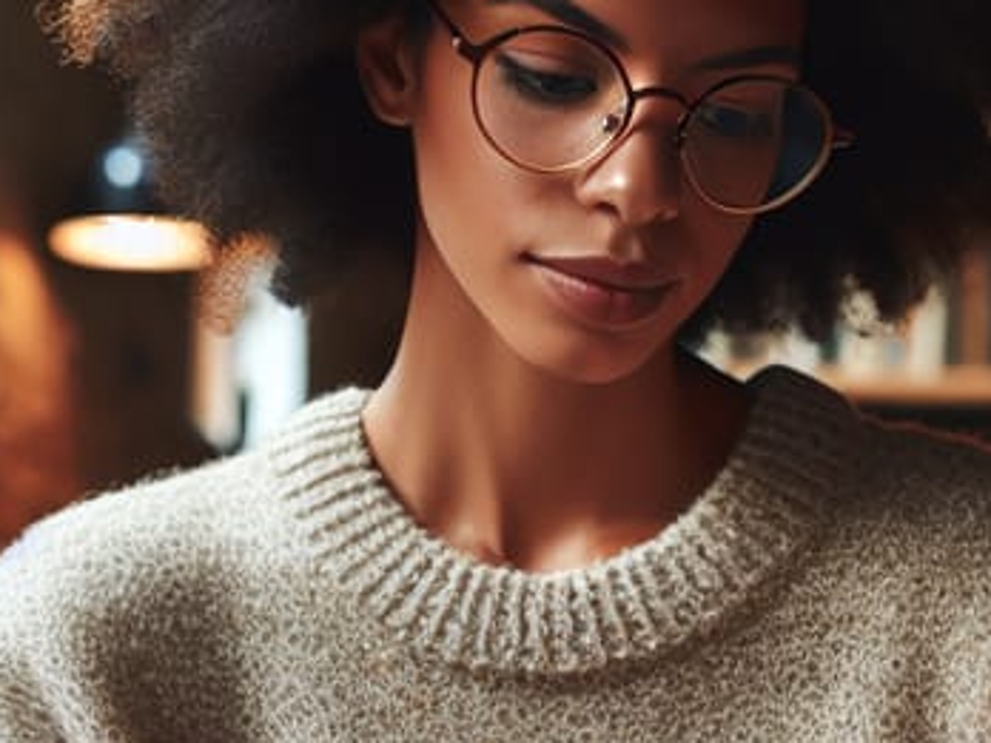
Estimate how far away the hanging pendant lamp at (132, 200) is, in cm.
378.3
